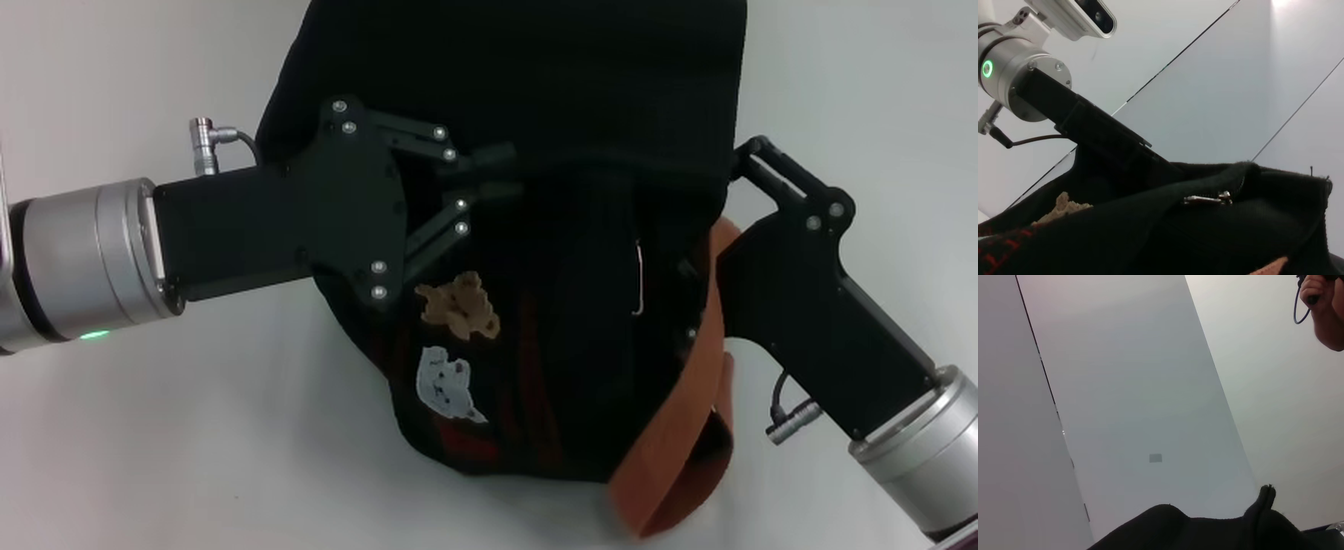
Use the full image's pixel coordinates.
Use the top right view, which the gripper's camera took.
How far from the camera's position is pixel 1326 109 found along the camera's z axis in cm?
72.9

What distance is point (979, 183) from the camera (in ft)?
2.482

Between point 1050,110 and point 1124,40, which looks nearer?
point 1050,110

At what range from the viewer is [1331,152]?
67.2 centimetres

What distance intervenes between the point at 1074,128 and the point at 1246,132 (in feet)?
1.950

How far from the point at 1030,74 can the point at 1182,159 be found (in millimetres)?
549

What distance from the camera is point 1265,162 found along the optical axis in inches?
27.32

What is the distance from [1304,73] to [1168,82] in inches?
12.81

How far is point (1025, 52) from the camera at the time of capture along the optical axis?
24.1 centimetres

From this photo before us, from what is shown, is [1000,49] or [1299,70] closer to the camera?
[1000,49]

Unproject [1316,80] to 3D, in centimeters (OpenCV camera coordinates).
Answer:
(33.8, -12.8, 77.7)

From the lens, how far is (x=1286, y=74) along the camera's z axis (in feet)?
2.651

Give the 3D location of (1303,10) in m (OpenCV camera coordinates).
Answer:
(0.358, -0.332, 0.907)

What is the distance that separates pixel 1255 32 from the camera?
0.909 m

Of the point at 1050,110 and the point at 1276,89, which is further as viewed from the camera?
the point at 1276,89

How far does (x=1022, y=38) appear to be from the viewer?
26.2cm

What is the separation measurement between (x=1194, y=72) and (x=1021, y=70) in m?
0.693

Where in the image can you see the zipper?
(1210, 199)
